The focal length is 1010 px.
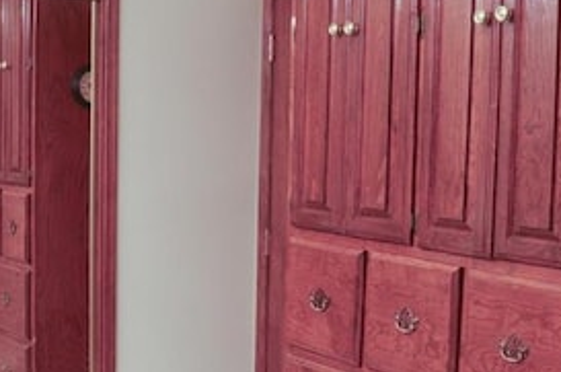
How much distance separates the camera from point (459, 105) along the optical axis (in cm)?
268

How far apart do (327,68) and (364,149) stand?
31cm

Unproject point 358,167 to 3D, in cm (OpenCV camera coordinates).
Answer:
(23, -5, 300)

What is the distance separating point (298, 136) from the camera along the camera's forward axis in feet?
10.6

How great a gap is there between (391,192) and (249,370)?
185 cm

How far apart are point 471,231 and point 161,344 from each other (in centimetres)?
196

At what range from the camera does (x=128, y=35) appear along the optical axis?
161 inches

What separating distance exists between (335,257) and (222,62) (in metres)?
1.53

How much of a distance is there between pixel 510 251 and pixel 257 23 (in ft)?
7.23

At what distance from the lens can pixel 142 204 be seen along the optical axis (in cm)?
414

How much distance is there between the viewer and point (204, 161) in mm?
4305

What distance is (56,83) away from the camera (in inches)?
159

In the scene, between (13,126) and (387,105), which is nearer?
(387,105)

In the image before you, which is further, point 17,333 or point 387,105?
point 17,333

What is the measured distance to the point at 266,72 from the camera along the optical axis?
174 inches

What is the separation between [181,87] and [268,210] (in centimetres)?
66

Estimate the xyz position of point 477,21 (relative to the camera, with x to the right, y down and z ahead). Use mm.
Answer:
(499, -415, 2605)

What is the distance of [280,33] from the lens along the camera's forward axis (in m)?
4.38

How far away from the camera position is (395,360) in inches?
112

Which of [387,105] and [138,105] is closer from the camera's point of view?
[387,105]

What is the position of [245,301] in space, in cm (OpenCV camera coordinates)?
(-16, 51, 446)
